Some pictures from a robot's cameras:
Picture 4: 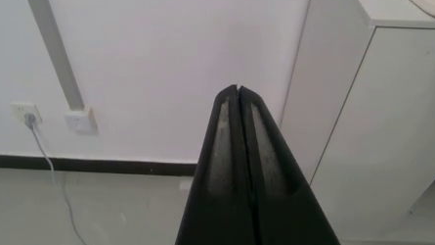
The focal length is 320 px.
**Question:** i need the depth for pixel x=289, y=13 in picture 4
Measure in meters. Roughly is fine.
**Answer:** about 0.71 m

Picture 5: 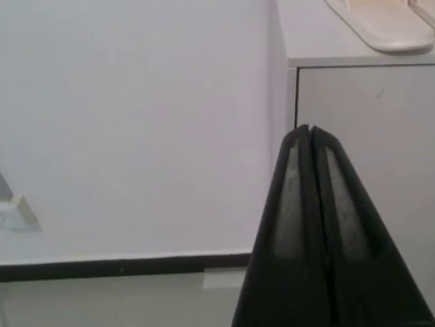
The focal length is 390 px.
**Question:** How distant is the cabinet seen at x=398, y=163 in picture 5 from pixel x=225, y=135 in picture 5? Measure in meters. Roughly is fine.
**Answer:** about 0.41 m

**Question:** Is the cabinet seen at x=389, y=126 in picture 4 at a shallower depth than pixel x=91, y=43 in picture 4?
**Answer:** yep

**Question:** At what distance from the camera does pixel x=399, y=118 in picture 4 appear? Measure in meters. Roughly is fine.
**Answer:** about 0.54 m

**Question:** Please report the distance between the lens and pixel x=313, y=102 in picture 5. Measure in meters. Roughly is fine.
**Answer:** about 0.40 m

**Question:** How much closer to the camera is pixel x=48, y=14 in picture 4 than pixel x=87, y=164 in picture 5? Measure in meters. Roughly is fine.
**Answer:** 0.16 m

